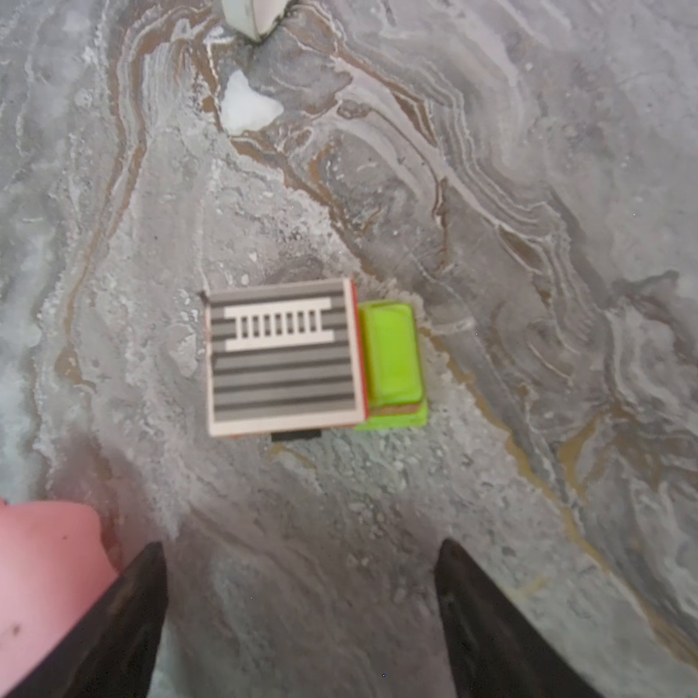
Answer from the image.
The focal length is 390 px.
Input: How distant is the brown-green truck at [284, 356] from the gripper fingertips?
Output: 5.3 cm
